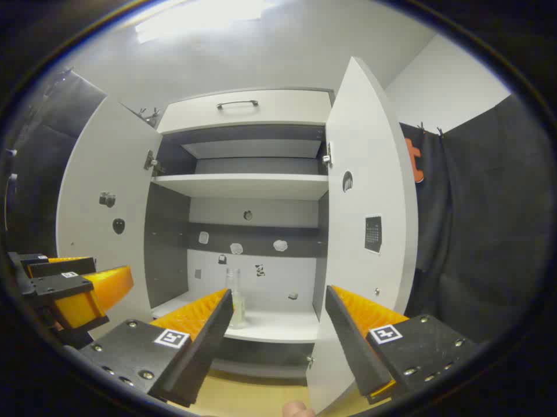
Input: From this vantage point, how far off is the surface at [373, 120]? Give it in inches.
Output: 7.0 in.
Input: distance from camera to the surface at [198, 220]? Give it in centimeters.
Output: 68.0 cm.
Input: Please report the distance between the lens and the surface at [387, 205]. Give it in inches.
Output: 6.5 in.
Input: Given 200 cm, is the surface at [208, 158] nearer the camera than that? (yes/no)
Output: Yes.
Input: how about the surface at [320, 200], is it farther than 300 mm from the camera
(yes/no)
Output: Yes.
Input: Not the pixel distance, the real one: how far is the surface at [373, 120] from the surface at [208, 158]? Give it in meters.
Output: 0.650 m.
